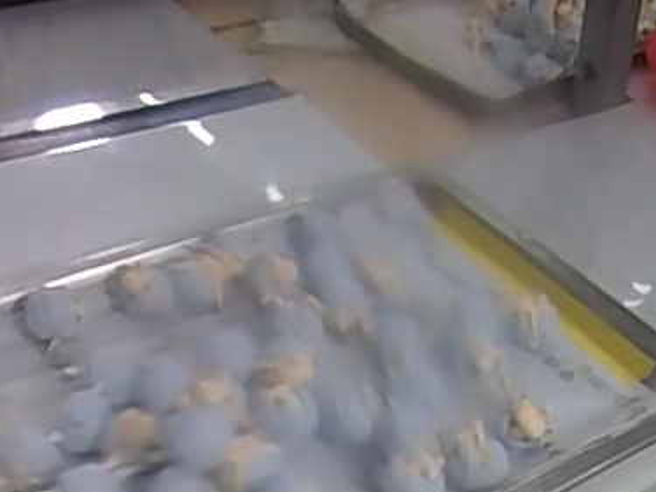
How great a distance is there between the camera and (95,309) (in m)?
0.544

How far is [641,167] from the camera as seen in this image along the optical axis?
68.9 centimetres

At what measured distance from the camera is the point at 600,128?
2.426 ft

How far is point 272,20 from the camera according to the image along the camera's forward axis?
97.9 centimetres

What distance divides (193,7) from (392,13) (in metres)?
0.195

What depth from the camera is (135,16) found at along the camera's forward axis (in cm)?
94.1

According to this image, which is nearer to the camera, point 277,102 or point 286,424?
point 286,424

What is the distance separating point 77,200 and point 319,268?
0.258 metres

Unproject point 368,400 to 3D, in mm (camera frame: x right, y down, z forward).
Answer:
(19, 73, 476)

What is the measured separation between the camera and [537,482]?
432 mm

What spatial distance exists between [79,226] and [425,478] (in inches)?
15.46

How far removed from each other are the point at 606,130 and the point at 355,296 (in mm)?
292

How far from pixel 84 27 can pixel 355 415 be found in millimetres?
608

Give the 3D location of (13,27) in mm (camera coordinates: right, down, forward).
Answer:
(-283, -197, 957)

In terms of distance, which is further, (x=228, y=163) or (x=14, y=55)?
(x=14, y=55)

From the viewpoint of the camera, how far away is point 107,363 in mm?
482

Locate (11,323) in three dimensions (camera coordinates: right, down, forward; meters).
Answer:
(-0.158, 0.039, 0.524)

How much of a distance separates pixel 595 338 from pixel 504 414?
9.2cm

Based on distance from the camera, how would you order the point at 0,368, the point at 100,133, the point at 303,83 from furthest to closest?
1. the point at 303,83
2. the point at 100,133
3. the point at 0,368

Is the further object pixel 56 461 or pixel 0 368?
pixel 0 368

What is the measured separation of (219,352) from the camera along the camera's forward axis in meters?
0.501

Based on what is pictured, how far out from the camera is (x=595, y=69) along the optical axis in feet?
2.528

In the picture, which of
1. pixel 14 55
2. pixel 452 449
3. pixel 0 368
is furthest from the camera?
pixel 14 55
